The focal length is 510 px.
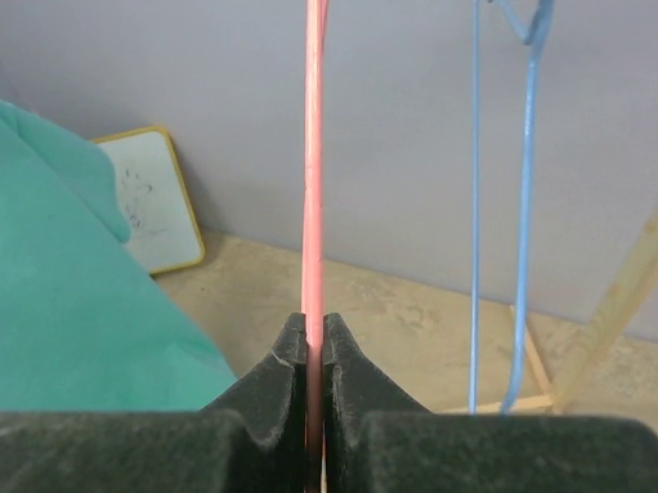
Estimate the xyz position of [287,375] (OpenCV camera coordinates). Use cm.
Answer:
(-0.8, 2.4, 9.4)

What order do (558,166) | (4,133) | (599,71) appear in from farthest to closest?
(558,166)
(599,71)
(4,133)

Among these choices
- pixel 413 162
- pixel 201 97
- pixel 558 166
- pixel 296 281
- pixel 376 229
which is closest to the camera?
pixel 558 166

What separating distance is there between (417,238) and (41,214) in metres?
0.436

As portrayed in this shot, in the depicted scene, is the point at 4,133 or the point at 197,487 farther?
the point at 4,133

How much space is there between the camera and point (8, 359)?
38.1cm

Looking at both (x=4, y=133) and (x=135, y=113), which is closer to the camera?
(x=4, y=133)

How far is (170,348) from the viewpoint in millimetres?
545

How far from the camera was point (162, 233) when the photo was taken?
2.488 ft

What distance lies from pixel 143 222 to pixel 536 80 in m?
0.557

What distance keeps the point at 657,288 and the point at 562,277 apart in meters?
0.098

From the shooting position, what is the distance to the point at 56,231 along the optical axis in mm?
407

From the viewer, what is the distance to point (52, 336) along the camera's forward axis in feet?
1.367

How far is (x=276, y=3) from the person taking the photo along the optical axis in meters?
0.496

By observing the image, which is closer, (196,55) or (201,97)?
(196,55)

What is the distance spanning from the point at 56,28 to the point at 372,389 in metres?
0.721

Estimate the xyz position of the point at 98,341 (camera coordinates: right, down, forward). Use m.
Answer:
(-0.216, 0.089, 0.463)

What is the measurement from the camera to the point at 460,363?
640mm

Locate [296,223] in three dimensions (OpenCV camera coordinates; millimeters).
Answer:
(-47, -34, 746)

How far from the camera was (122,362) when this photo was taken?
501 millimetres

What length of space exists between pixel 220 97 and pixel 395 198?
247 mm

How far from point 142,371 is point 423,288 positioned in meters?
0.390

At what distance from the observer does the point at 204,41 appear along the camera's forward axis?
22.33 inches
